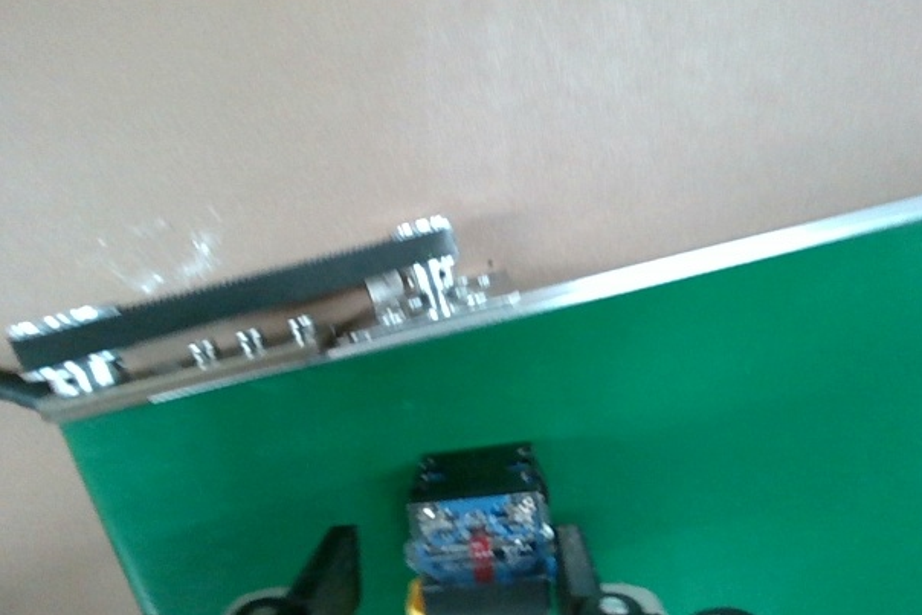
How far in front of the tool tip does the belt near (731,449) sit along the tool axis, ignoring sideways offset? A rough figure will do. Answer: 10 millimetres
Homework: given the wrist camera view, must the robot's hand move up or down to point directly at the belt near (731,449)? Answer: up
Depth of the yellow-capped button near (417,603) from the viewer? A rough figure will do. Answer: 150 millimetres
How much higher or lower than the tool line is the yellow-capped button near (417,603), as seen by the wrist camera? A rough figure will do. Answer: down 6 millimetres
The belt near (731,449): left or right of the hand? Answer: right
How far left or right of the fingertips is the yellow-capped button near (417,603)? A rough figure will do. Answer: left 9 millimetres
